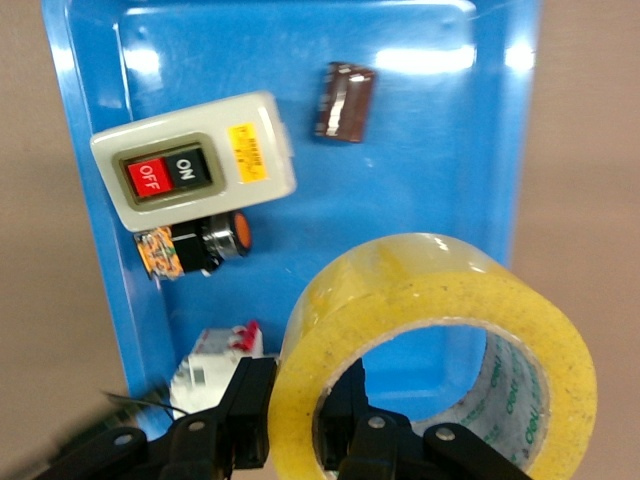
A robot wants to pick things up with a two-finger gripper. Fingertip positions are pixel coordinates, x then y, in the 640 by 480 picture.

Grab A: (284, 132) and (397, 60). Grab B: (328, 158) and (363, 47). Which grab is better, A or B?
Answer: B

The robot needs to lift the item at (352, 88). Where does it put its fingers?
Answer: [[304, 95], [383, 112]]

